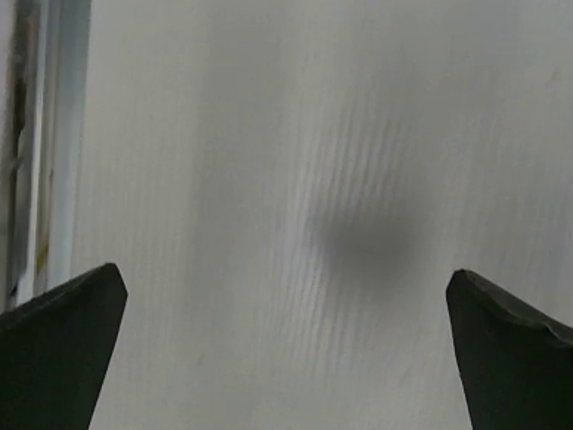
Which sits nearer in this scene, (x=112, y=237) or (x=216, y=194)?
(x=216, y=194)

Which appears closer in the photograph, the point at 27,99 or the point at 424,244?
the point at 424,244

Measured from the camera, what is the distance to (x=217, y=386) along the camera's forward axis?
0.25m

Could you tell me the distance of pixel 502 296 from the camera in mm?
117

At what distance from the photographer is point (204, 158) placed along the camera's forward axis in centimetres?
23.9

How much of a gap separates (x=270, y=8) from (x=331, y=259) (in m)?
0.10

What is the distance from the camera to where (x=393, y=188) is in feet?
0.70

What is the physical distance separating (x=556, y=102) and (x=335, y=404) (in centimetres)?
13.8

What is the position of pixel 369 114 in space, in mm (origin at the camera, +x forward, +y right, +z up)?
(213, 31, 37)

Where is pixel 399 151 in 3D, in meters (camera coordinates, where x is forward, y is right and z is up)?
(0.210, 0.041, 0.023)

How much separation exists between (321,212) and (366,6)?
78 mm

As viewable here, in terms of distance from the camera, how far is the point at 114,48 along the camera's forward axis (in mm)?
251

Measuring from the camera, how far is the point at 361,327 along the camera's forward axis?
0.22 m

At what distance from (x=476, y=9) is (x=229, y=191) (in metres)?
0.11

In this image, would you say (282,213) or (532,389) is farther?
(282,213)

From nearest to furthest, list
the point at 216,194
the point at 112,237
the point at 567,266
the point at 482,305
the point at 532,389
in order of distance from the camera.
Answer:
the point at 532,389 → the point at 482,305 → the point at 567,266 → the point at 216,194 → the point at 112,237

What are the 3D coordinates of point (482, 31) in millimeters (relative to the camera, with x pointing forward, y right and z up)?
(196, 67, 63)

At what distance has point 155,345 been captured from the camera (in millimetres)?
256

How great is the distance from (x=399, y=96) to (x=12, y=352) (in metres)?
0.16

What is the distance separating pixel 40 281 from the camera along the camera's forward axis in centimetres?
29.1

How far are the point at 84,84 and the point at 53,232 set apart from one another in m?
0.07

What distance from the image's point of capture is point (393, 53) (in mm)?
208

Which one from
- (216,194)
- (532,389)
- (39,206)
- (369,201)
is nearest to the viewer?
(532,389)
